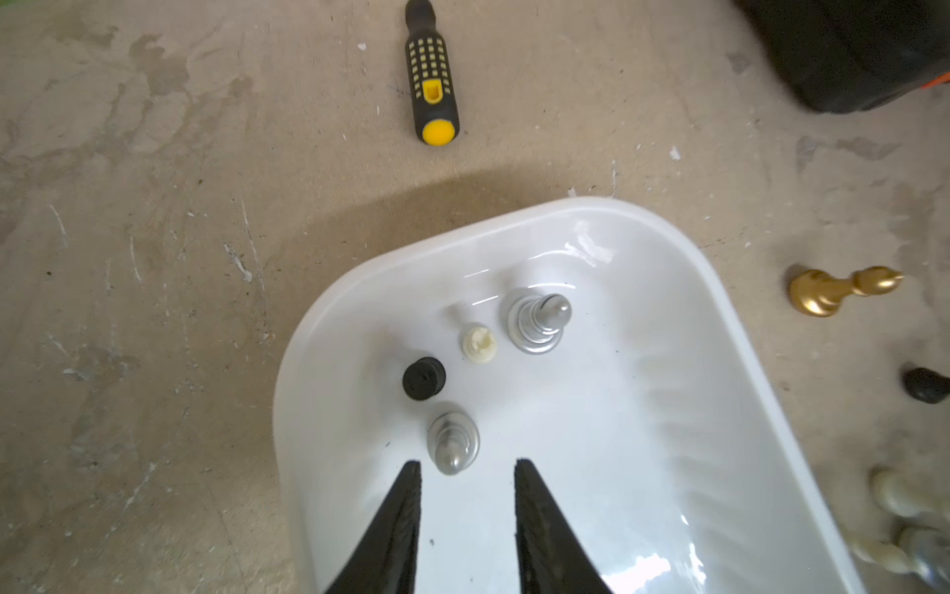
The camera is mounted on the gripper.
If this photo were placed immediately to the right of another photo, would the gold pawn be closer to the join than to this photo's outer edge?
no
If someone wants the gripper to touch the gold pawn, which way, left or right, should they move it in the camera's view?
right
